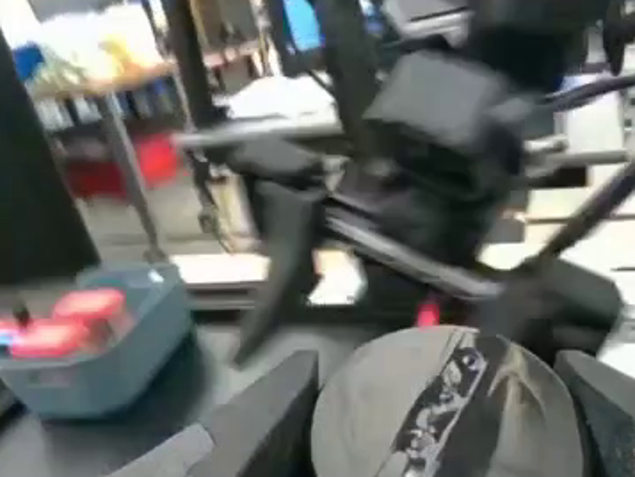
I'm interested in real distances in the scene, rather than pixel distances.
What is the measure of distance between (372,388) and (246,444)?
0.028 m

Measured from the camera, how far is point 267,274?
0.882ft

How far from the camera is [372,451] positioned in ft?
0.270

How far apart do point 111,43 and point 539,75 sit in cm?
317.6

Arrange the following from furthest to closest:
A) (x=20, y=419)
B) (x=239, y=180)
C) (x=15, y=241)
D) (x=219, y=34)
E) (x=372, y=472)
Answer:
(x=219, y=34), (x=15, y=241), (x=20, y=419), (x=239, y=180), (x=372, y=472)

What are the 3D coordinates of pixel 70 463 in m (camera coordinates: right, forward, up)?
(-0.223, 0.540, -0.205)

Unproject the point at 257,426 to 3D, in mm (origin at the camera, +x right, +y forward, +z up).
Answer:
(-8, 74, -24)

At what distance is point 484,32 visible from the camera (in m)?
0.247

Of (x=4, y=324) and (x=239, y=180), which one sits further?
(x=4, y=324)

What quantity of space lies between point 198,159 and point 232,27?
4.181 metres

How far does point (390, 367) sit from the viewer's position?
94mm

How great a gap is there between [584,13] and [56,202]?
2.900m

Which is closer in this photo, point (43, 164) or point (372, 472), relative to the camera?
point (372, 472)

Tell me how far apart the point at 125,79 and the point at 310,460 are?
3.162m

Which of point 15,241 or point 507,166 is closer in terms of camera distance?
point 507,166

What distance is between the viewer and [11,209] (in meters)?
2.991

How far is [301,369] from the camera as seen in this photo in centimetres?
9.5

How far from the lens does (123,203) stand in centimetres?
352.5

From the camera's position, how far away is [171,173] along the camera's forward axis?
136.03 inches

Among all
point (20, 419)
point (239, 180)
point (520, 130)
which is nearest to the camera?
point (520, 130)

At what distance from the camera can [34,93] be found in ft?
9.678

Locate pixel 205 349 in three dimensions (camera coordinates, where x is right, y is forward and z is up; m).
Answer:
(-0.125, 0.668, -0.127)

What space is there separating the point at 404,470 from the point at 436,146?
0.165 meters
